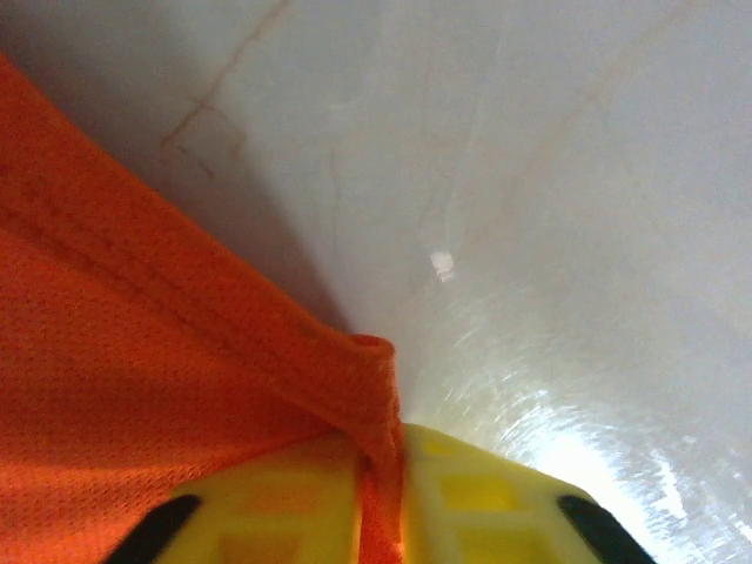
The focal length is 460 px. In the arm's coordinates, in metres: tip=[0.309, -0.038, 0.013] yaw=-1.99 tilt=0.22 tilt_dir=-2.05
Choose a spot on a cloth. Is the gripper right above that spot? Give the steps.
Cloth: pixel (158, 364)
Spot straight below the gripper: (380, 447)
Gap right in the image ≈ -0.036 m
Gap up in the image ≈ 0.029 m
Image right, in the arm's axes = (cos(yaw), sin(yaw)) = (cos(-1.99), sin(-1.99)) = (-0.407, -0.913)
Image up, in the arm's axes = (-sin(yaw), cos(yaw)) = (0.913, -0.407)
Move = gap right · image right + gap up · image up = -0.036 · (-0.407, -0.913) + 0.029 · (0.913, -0.407) = (0.041, 0.021) m
Goal = tip + move = (0.309, -0.038) + (0.041, 0.021) = (0.350, -0.017) m
Length of the move = √(0.041² + 0.021²) = 0.046 m
Lined up (within 0.02 m)? 0.046 ≥ 0.02, so no
